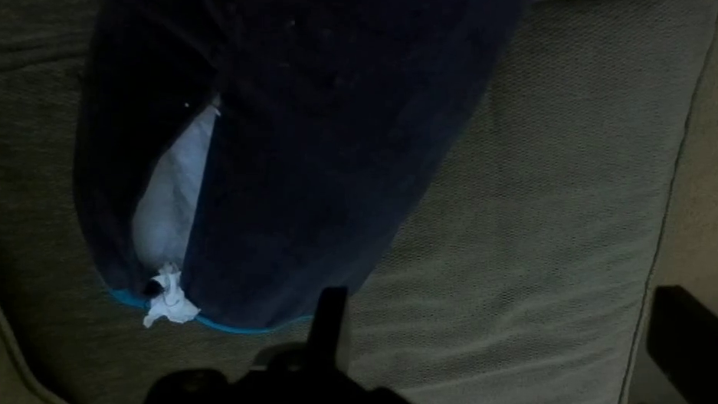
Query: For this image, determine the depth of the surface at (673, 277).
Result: Approximately 50.0 inches.
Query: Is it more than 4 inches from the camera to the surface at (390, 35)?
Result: yes
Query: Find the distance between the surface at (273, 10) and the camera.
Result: Depth: 7.7 inches.
